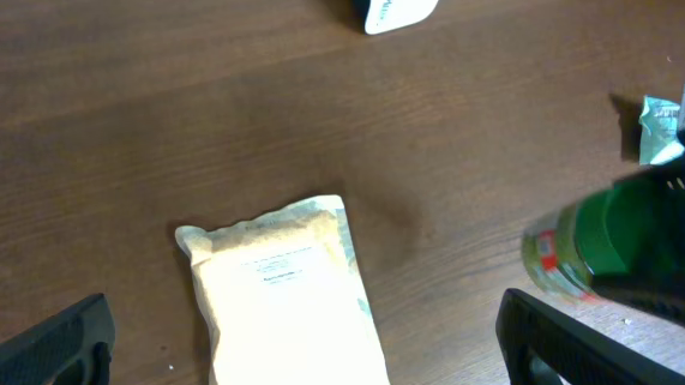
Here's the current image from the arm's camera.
Question: How far must the jaws travel forward to reach the level of the packet @ <278, 284>? Use centimeters. A rough figure will do.
Answer: Around 18 cm.

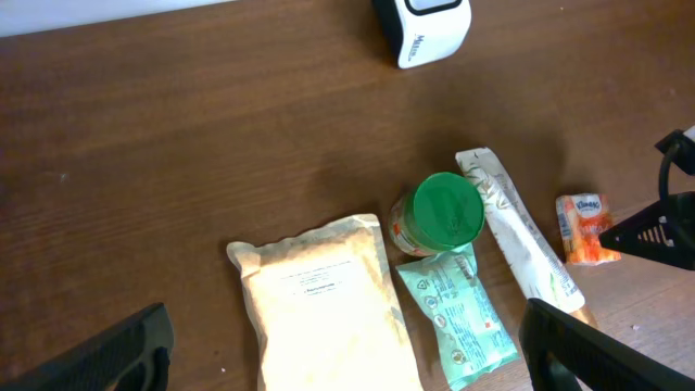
Question: How far must the jaws travel forward to reach the level of the green round lid @ <447, 201>? Use centimeters. A rough figure will do.
Answer: Around 20 cm.

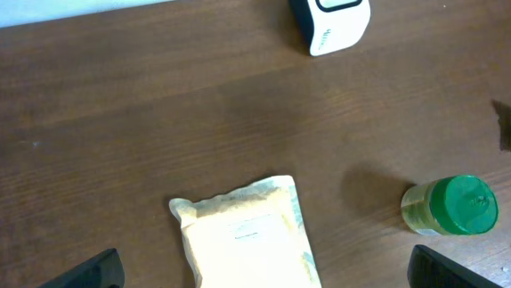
Question: How far must the jaws travel forward to reach the level of the bottle @ <450, 206>? Use centimeters. A rough figure will do.
Answer: Around 18 cm.

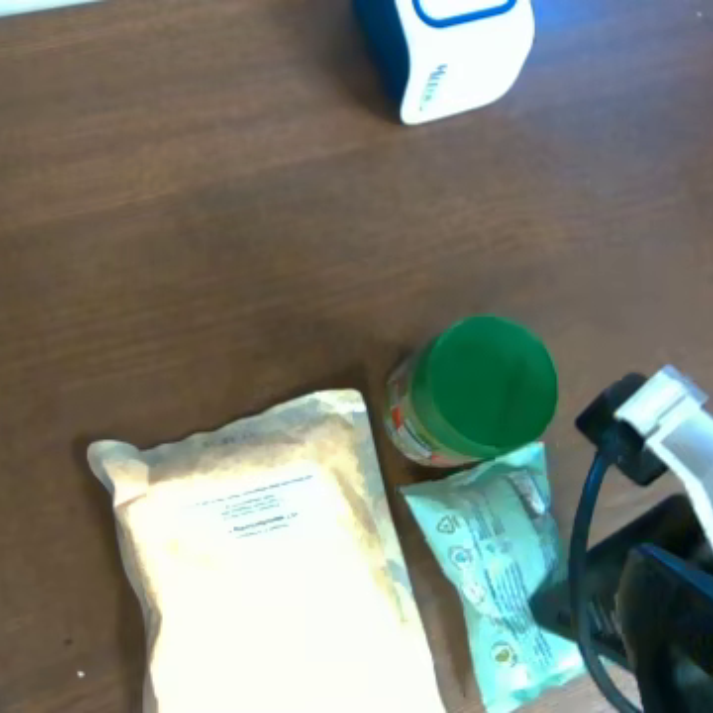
Question: How far must the jaws travel forward to reach the level of the packet @ <254, 523>? Use centimeters. A rough figure will do.
Answer: Around 18 cm.

